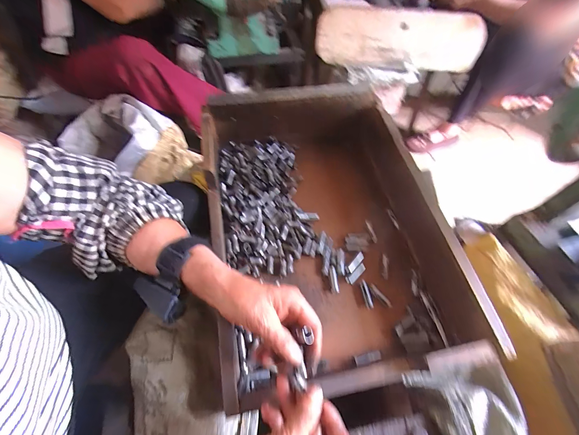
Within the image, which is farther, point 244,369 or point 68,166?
point 244,369

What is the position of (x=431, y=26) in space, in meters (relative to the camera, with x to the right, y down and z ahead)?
(0.434, -0.585, 0.809)

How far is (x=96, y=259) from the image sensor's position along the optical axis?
1.068ft

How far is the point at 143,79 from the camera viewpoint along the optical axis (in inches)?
28.26

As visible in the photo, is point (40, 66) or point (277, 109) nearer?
point (277, 109)

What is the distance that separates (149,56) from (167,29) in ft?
0.66

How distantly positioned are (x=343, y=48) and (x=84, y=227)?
2.705 feet

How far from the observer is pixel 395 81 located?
2.912 ft

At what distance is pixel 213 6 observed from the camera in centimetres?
66.6

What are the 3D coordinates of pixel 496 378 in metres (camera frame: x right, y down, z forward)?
(0.268, 0.209, 0.342)

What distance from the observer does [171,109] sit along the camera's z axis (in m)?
0.79

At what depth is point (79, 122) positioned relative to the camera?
86.5cm

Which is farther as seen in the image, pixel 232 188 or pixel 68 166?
pixel 232 188

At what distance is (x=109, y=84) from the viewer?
778mm

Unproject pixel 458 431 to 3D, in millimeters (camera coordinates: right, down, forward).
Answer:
(186, 235, 290)

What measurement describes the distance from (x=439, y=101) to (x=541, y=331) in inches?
54.46

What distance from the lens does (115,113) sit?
83.3cm

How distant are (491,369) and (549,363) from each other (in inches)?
5.09

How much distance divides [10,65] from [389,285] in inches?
49.53

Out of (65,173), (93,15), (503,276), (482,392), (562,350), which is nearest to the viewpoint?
(65,173)

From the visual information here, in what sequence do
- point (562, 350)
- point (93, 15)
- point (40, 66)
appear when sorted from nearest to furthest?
point (562, 350)
point (93, 15)
point (40, 66)

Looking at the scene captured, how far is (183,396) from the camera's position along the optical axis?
319 millimetres

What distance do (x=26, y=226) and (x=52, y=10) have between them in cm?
77.4
